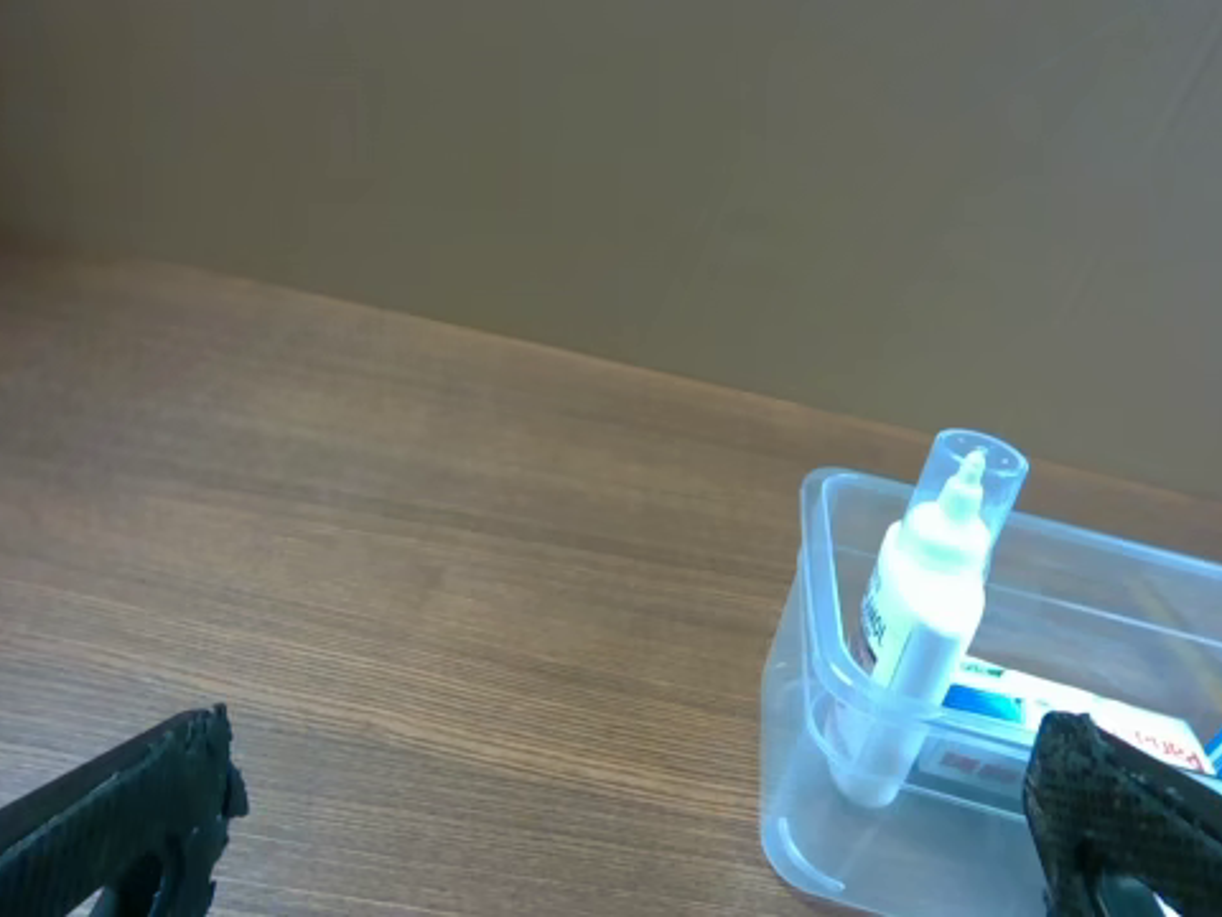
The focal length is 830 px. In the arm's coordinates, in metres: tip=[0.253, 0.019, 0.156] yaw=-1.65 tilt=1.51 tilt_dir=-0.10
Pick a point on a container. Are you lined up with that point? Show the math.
Container: at (1190, 638)
Where the gripper would land, going straight down: below the image
Error right in the image ~ 0.255 m
Error up in the image ~ 0.188 m
Image right, in the arm's axes = (cos(yaw), sin(yaw)) = (cos(-1.65), sin(-1.65)) = (-0.079, -0.997)
Image up, in the arm's axes = (-sin(yaw), cos(yaw)) = (0.997, -0.079)
Move = error right * image right + error up * image up = 0.255 * (-0.079, -0.997) + 0.188 * (0.997, -0.079) = (0.167, -0.269) m
New position = tip + move = (0.253, 0.019) + (0.167, -0.269) = (0.420, -0.250) m
Distance to move = sqrt(0.167**2 + (-0.269)**2) = 0.317 m
Lined up (within 0.02 m)? 0.317 >= 0.02, so no
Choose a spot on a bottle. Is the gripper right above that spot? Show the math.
Bottle: at (925, 594)
Where the gripper would land, going straight down: below the image
Error right in the image ~ 0.108 m
Error up in the image ~ 0.135 m
Image right, in the arm's axes = (cos(yaw), sin(yaw)) = (cos(-1.65), sin(-1.65)) = (-0.079, -0.997)
Image up, in the arm's axes = (-sin(yaw), cos(yaw)) = (0.997, -0.079)
Move = error right * image right + error up * image up = 0.108 * (-0.079, -0.997) + 0.135 * (0.997, -0.079) = (0.126, -0.118) m
New position = tip + move = (0.253, 0.019) + (0.126, -0.118) = (0.379, -0.099) m
Distance to move = sqrt(0.126**2 + (-0.118)**2) = 0.173 m
Lined up (within 0.02 m)? 0.173 >= 0.02, so no
